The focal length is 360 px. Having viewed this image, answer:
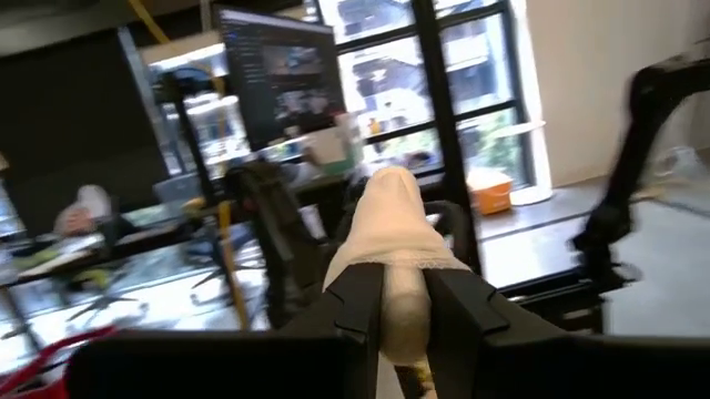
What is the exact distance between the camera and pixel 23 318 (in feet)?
7.428

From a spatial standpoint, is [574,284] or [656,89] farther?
[574,284]

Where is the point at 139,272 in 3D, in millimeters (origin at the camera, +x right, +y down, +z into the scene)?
(-2017, 636, 3275)

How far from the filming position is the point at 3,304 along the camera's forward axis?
2165 mm

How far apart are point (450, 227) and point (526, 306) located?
22.9cm

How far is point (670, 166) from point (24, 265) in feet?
14.719

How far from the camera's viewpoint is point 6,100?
2907mm

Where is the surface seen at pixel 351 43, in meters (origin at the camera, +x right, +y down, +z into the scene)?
(-0.062, -1.381, 3.096)

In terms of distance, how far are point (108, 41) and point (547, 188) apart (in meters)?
3.963

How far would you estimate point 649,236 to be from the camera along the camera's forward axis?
6.906ft

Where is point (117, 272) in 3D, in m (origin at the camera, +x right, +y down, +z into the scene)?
(-2.090, 0.599, 3.078)

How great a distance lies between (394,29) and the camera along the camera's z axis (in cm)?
305.7

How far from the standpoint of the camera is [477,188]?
3060 mm

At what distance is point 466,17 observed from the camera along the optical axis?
10.027 ft

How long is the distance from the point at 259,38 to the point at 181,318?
247.5 cm

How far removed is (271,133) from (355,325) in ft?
3.306

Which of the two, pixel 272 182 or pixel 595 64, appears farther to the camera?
pixel 595 64

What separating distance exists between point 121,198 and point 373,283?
3674 mm

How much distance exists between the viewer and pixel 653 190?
8.792 ft

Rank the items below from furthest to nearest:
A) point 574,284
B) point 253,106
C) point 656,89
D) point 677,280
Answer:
point 677,280, point 253,106, point 574,284, point 656,89

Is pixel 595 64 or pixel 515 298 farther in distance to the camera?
pixel 595 64

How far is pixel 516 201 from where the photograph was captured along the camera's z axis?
3.183m

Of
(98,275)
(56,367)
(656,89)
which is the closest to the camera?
(656,89)
